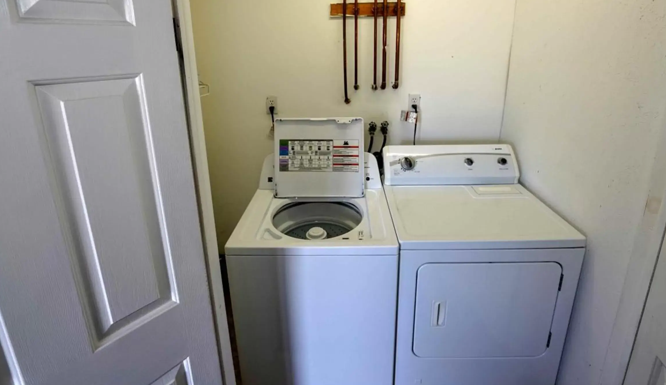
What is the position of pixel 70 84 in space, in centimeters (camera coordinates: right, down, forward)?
(-41, -17, 62)

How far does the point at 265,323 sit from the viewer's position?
4.98 ft

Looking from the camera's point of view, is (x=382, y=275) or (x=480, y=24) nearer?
(x=382, y=275)

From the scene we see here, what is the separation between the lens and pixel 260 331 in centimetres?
154

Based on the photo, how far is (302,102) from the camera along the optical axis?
84.8 inches

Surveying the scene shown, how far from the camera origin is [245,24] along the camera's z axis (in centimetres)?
200

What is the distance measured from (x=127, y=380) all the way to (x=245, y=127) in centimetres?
161

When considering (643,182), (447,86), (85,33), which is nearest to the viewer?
(85,33)

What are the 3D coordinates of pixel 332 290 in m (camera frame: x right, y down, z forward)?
(0.00, 0.36, 1.45)

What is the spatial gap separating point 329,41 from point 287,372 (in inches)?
63.5

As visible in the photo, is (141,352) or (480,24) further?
(480,24)

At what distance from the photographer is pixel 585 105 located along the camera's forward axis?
1.37m

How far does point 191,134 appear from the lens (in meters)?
0.83

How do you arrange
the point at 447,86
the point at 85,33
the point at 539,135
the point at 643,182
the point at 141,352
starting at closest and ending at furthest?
the point at 85,33
the point at 141,352
the point at 643,182
the point at 539,135
the point at 447,86

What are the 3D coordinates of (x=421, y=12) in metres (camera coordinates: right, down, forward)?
(0.47, -0.96, 1.95)

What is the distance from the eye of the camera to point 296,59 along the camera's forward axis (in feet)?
6.77

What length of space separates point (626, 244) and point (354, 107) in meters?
1.43

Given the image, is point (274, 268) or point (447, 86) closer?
point (274, 268)

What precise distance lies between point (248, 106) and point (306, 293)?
1183 millimetres

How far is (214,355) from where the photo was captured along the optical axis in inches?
38.6

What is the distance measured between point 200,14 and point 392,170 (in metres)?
1.30

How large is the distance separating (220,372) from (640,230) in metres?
1.26

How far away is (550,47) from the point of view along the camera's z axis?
1602 mm
